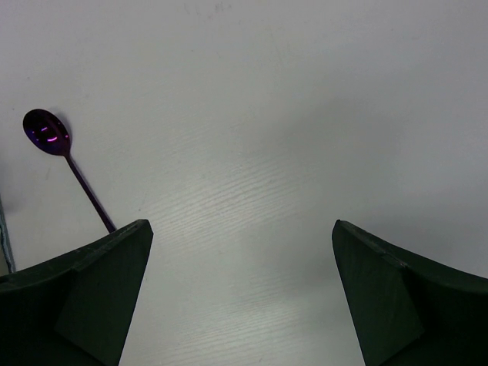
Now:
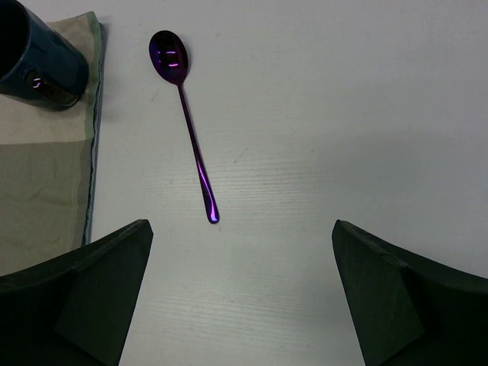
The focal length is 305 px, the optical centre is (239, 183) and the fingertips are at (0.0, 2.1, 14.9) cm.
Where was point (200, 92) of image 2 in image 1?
[87, 155]
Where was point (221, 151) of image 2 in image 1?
[123, 204]
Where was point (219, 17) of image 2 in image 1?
[82, 79]
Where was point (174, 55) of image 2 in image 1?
[49, 129]
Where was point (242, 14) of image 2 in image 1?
[102, 70]
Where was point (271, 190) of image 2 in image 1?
[179, 226]
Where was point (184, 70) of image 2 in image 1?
[65, 140]
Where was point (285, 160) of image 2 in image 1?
[182, 193]
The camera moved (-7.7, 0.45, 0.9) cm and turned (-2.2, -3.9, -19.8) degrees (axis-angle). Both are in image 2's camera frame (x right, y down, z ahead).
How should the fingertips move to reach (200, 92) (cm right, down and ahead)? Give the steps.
Match in image 1: (87, 155)
Lens distortion: small
Corrected for the turn = (87, 155) rotated by (2.2, 3.9, 19.8) degrees = (131, 99)
Shift in x = 131 - 200 = -69 px
Pixels from centre = 131 - 239 = -108 px
Depth = (focal length · move right - pixels from centre · move ahead) / shift = (305 · (-7.7) - (-108) · 0.9) / (-69) = (-2348.5 - (-97.2)) / (-69) = -2251.3 / (-69) = 32.6 cm
Right of the camera ≈ -4.3 cm
Down from the camera ≈ -9.9 cm
From the fingertips = (right, down, depth) - fingertips = (-4.3, -9.9, 32.6) - (0.0, 2.1, 14.9) = (-4.3, -12.0, 17.7) cm
Between the fingers? no
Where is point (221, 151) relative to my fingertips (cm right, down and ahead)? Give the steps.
Match in image 1: (123, 204)
Lens distortion: small
Corrected for the turn = (123, 204) rotated by (2.2, 3.9, 19.8) degrees = (147, 156)
Shift in x = 147 - 221 = -74 px
Pixels from centre = 147 - 239 = -92 px
Depth = (focal length · move right - pixels from centre · move ahead) / shift = (305 · (-7.7) - (-92) · 0.9) / (-74) = (-2348.5 - (-82.8)) / (-74) = -2265.7 / (-74) = 30.6 cm
Right of the camera = (x - centre x) · depth / focal length = (221 - 239) · 30.6 / 305 = -1.8 cm
Down from the camera = (y - centre y) · depth / focal length = (151 - 183) · 30.6 / 305 = -3.2 cm
From the fingertips = (right, down, depth) - fingertips = (-1.8, -3.2, 30.6) - (0.0, 2.1, 14.9) = (-1.8, -5.3, 15.7) cm
Between the fingers? no
